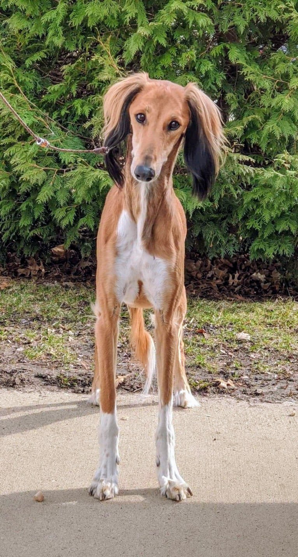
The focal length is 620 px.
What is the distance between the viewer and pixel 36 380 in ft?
13.3

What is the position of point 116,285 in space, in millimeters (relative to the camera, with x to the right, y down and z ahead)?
(-150, 34, 2824)

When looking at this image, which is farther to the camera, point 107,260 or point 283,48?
point 283,48

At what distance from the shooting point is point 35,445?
3154 mm

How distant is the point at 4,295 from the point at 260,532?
4.05 m

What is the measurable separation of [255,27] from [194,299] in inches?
103

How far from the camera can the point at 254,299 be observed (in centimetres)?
608

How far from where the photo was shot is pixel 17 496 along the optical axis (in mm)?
2658

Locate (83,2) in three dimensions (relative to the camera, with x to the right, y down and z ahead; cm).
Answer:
(-60, -255, 571)

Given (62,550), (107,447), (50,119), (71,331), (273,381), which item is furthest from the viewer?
(50,119)

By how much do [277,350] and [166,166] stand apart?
2.46 metres

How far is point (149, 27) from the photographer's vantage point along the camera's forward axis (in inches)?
213

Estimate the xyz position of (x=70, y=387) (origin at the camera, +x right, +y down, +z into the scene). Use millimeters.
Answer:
(-511, 704, 4008)

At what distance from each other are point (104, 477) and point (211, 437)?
2.55ft

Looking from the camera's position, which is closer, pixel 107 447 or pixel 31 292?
pixel 107 447

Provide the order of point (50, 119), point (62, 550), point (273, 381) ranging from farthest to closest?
point (50, 119) → point (273, 381) → point (62, 550)

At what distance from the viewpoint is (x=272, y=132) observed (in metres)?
5.71

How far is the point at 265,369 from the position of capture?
4371mm

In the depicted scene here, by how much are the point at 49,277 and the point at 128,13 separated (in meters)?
2.69

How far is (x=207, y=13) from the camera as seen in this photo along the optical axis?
5777mm

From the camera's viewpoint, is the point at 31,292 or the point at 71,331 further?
the point at 31,292

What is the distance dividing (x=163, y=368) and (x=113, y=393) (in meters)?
0.25

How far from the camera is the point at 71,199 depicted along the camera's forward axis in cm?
593
